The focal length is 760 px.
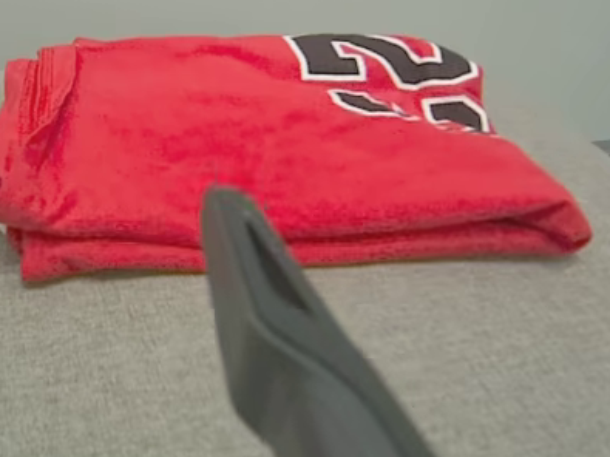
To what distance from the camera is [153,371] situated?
0.227 metres

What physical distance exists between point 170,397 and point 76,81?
6.26 inches

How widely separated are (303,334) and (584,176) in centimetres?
29.8

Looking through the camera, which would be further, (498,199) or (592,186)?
(592,186)

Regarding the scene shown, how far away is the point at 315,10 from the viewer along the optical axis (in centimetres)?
73.7

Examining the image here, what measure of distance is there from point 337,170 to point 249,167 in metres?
0.031

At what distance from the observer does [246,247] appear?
96 mm

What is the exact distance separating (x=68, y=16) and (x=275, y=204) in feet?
1.526

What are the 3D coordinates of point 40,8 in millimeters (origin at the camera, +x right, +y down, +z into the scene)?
(-230, -199, 636)

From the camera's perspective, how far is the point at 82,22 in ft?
2.159

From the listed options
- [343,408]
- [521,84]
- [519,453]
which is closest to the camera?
[343,408]

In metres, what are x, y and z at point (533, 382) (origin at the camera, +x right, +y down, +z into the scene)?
(0.063, 0.044, 0.254)

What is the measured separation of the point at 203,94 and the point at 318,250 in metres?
0.082

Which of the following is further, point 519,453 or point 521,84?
point 521,84

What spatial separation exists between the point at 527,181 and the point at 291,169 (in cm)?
8.0

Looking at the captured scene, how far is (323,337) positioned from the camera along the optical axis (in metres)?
0.086

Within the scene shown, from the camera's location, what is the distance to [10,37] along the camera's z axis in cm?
64.0

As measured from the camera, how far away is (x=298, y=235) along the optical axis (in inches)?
10.65

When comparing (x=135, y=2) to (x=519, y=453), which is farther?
(x=135, y=2)

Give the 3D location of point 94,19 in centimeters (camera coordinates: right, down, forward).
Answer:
(-18.5, -19.2, 66.1)

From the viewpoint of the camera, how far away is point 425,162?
294mm

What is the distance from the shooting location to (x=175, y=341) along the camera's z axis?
23.7 centimetres

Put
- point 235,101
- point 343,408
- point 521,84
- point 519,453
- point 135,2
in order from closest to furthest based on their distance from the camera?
1. point 343,408
2. point 519,453
3. point 235,101
4. point 135,2
5. point 521,84
